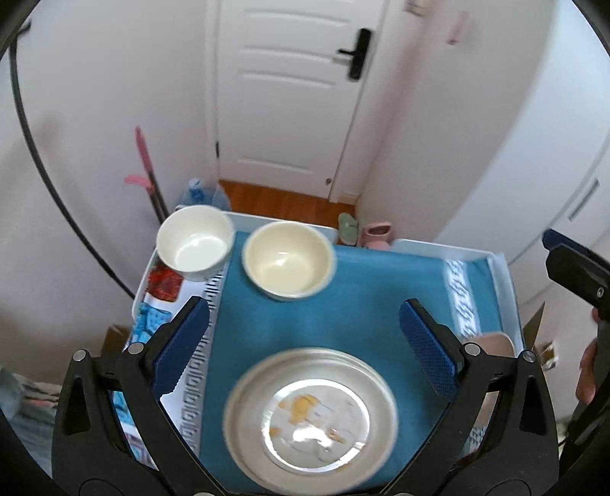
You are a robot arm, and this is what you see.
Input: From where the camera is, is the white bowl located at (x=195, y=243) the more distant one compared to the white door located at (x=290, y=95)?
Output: Nope.
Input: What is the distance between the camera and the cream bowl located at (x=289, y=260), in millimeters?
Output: 345 mm.
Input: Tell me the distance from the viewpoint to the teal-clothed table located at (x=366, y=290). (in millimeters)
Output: 371 mm.
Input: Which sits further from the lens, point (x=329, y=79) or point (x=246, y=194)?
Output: Point (x=246, y=194).
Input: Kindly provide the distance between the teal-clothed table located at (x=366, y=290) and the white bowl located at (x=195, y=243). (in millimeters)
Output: 280 mm.
